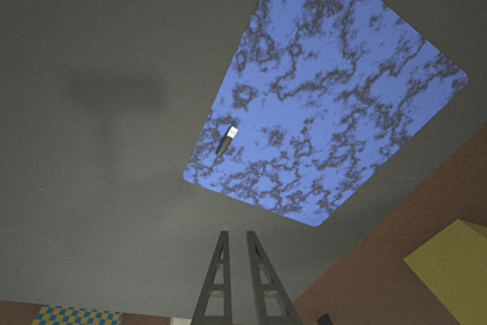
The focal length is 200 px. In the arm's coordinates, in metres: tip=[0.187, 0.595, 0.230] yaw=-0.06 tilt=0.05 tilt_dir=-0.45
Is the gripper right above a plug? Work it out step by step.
Plug: at (226, 141)
Spot straight below the gripper: (222, 132)
Offset right in the picture ≈ 0.004 m
Offset up in the picture ≈ -0.007 m
Picture right, in the arm's axes = (cos(yaw), sin(yaw)) = (cos(-0.06), sin(-0.06)) = (0.998, -0.060)
Picture up, in the arm's axes = (-sin(yaw), cos(yaw)) = (0.060, 0.998)
Move = offset right · picture right + offset up · picture up = 0.004 · (0.998, -0.060) + (-0.007) · (0.060, 0.998) = (0.004, -0.007) m
Target = tip + move = (0.187, 0.595) + (0.004, -0.007) = (0.191, 0.588) m
Length of the move = √(0.004² + (-0.007)²) = 0.008 m
Lined up (within 0.02 m)? 0.008 < 0.02, so yes
